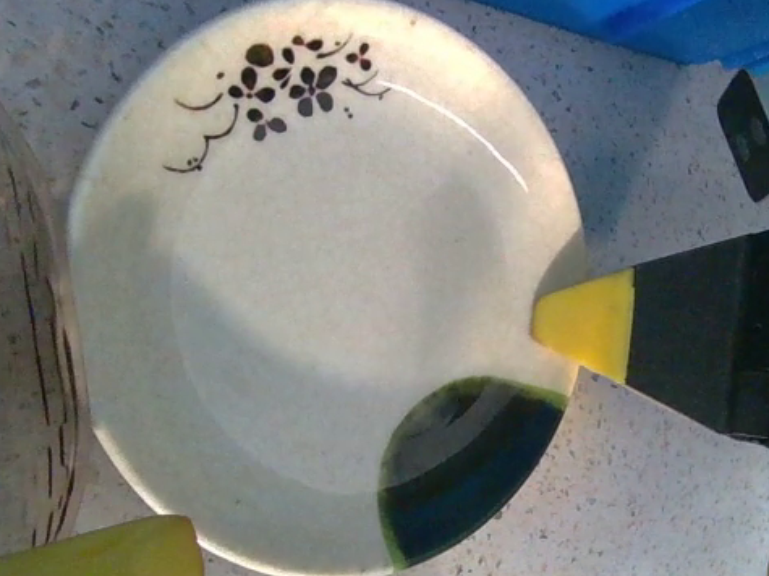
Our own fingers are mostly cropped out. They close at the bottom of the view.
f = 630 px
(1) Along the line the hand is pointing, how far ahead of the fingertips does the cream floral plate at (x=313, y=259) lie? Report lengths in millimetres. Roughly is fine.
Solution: Approximately 93 mm
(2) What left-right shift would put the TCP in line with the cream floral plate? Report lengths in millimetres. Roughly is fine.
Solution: 47 mm left
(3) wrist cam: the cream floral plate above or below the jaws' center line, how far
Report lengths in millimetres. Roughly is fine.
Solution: 10 mm up
